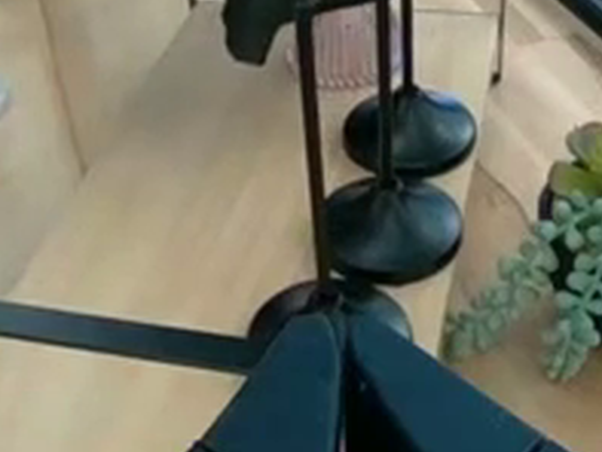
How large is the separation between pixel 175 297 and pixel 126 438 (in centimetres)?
7.8

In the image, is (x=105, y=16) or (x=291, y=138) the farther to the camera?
(x=105, y=16)

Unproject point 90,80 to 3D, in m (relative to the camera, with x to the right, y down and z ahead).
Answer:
(-0.145, -0.100, 0.675)

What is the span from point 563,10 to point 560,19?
0.046 feet

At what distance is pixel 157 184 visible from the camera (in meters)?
0.510

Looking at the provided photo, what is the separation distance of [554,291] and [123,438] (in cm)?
19.7

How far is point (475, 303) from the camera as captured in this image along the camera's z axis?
472mm

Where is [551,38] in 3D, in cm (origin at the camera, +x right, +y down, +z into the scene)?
(16.8, -12.7, 67.4)

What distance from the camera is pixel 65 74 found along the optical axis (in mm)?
681

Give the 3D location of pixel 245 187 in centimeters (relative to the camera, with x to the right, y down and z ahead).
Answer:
(-2.8, -1.9, 50.4)

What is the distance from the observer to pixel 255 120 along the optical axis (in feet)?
1.793

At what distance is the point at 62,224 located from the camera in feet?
1.617

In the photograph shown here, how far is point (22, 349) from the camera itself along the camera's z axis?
0.430 m

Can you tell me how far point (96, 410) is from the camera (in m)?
0.402

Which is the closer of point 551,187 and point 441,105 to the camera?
point 551,187

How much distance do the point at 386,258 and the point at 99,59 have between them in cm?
34.0

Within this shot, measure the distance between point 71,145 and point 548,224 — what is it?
31.5 cm

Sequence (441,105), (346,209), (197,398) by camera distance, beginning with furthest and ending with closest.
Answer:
1. (441,105)
2. (346,209)
3. (197,398)

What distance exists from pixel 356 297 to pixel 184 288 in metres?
0.079

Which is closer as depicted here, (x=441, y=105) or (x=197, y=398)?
(x=197, y=398)

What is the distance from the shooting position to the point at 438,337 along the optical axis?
426mm

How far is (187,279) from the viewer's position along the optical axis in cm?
45.7

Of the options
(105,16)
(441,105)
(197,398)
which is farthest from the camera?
(105,16)
